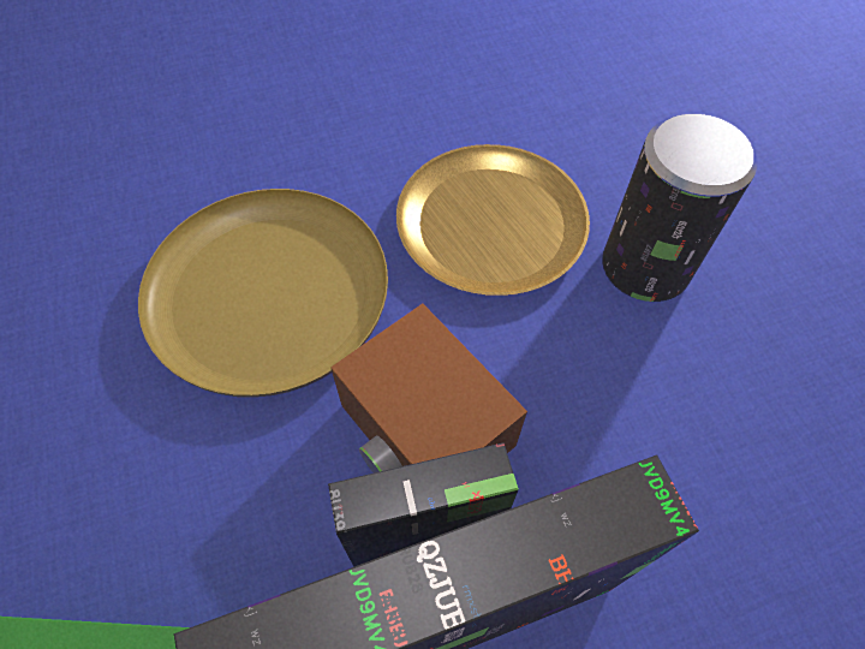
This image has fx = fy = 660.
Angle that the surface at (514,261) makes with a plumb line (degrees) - 90°
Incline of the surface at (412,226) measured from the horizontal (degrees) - 28°
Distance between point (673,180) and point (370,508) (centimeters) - 25.1 cm
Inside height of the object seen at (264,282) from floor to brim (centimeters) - 1.6 cm
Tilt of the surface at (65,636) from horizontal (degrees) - 0°
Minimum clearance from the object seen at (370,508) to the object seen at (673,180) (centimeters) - 18.8 cm
